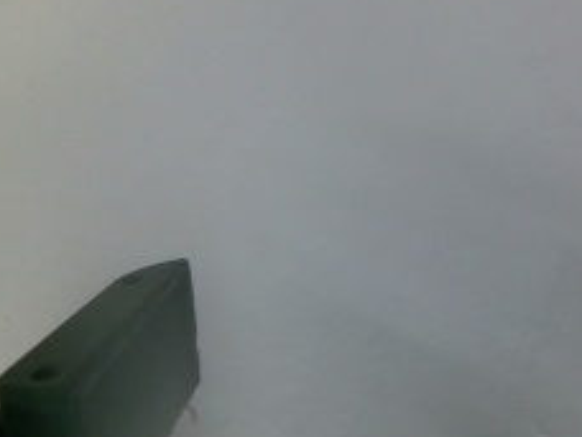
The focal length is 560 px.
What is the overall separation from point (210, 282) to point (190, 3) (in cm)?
13.4

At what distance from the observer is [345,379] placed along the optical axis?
5.76 inches

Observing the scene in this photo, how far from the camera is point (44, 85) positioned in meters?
0.225

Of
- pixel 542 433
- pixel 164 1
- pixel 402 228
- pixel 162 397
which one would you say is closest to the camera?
pixel 162 397

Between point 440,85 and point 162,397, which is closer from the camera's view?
point 162,397

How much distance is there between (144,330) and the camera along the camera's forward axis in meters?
0.082

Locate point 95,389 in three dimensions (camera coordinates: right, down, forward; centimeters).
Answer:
(-2.3, 2.0, 6.9)

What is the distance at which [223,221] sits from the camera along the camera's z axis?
178mm

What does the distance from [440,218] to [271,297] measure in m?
0.058

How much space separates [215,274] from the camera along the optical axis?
168mm

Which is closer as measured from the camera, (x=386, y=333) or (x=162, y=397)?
(x=162, y=397)

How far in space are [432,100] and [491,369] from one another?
0.101m

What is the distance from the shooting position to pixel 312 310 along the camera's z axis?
159 mm

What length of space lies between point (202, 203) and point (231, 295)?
0.035 metres

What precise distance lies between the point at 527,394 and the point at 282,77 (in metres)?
0.140

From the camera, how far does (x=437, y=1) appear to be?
23.0cm

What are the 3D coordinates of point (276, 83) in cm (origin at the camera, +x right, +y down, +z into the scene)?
(-0.4, -5.0, 21.1)

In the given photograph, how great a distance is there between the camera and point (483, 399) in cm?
13.7

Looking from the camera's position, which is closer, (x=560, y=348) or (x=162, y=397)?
(x=162, y=397)

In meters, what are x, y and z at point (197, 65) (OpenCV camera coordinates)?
(-0.034, -0.058, 0.222)

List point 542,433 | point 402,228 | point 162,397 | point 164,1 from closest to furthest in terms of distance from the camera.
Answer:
point 162,397 < point 542,433 < point 402,228 < point 164,1

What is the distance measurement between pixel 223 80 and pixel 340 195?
0.070 meters

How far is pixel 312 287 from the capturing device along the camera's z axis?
16.3 centimetres
